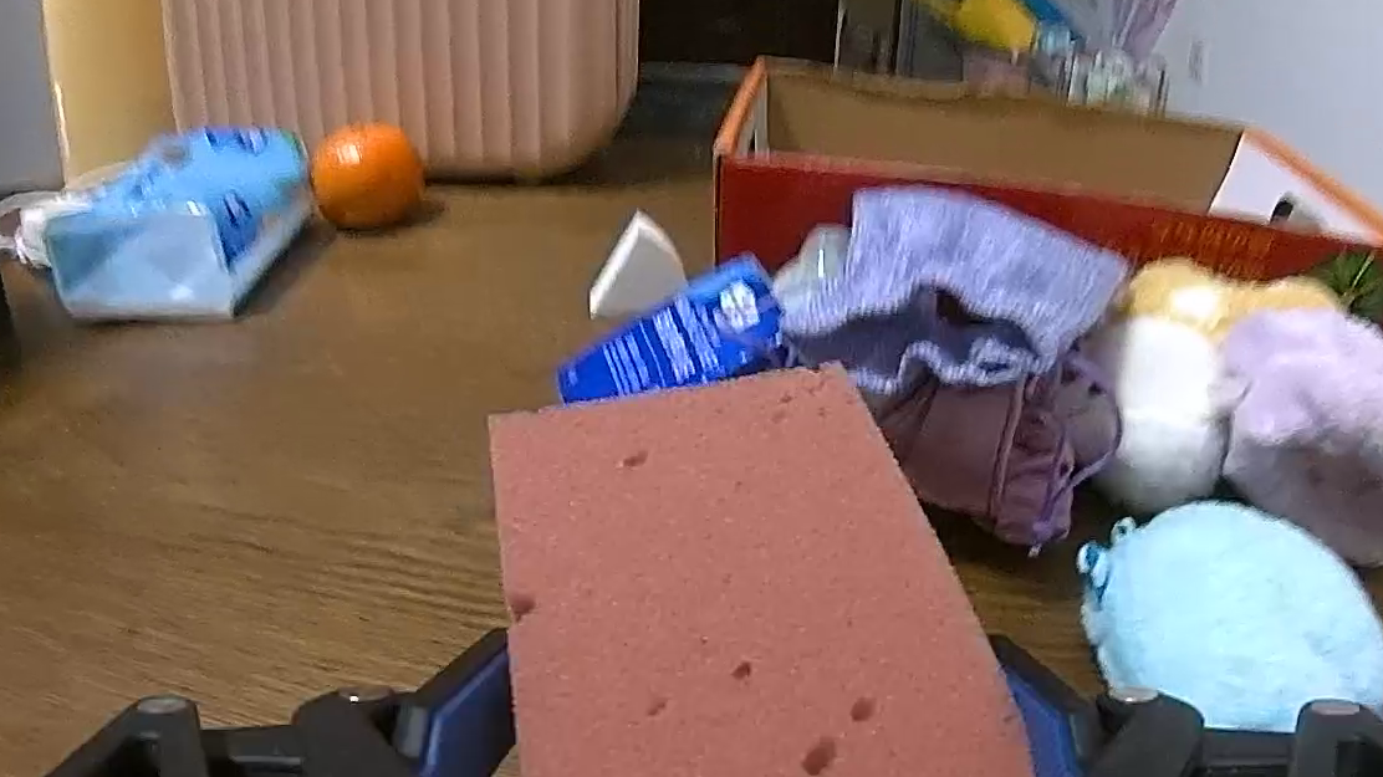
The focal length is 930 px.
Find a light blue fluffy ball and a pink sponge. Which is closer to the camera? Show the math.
Light blue fluffy ball: at (1244, 612), depth ≈ 19.5 cm
Pink sponge: at (734, 624), depth ≈ 12.8 cm
Comparison: 12.8 < 19.5
Answer: pink sponge
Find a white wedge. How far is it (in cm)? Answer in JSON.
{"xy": [634, 270], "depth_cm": 38.8}
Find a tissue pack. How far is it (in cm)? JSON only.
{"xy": [162, 226], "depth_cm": 35.6}
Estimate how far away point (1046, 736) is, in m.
0.11
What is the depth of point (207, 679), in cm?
20.7
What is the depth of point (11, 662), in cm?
19.8
